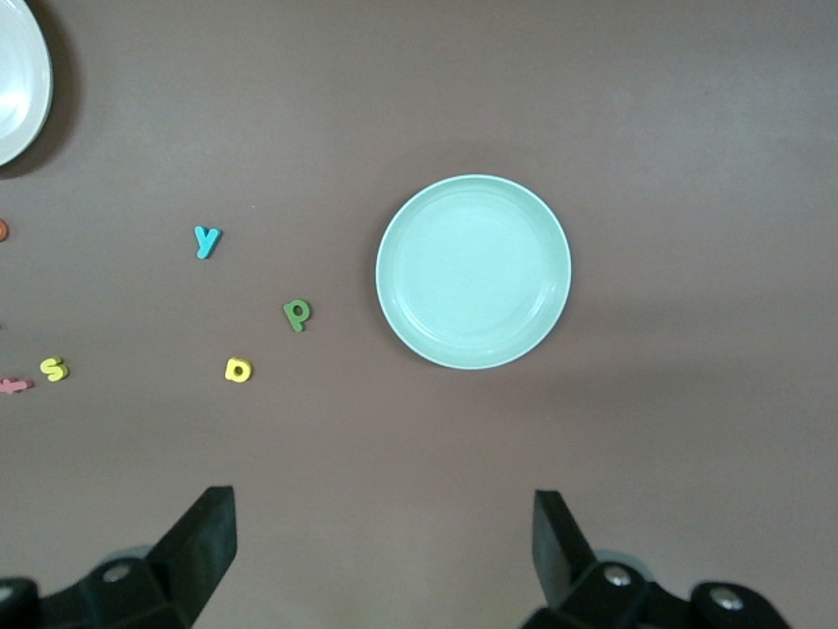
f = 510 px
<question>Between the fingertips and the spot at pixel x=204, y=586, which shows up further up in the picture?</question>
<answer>the fingertips</answer>
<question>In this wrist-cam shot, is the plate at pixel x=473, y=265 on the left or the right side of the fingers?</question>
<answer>right</answer>
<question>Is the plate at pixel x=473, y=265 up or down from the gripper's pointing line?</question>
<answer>up</answer>
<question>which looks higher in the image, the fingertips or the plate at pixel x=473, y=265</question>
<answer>the plate at pixel x=473, y=265</answer>
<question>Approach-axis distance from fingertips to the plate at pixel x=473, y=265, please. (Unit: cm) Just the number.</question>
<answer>37.9</answer>
